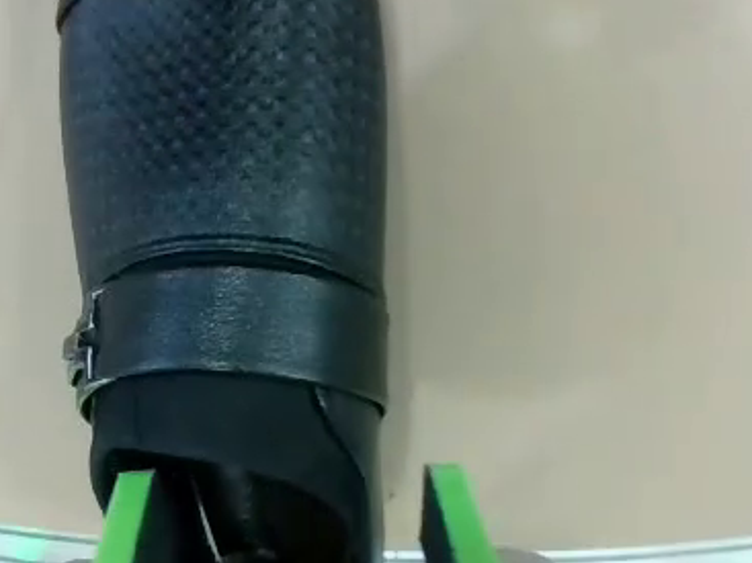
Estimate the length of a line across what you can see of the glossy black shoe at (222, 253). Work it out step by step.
Real span ≈ 7.1 cm
Edges: (79, 260), (382, 246)
Span in pixels = √((382 − 79)² + (260 − 246)²) = 303 px
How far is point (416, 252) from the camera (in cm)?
22.3
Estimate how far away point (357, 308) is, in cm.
15.9
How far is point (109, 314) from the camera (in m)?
0.160
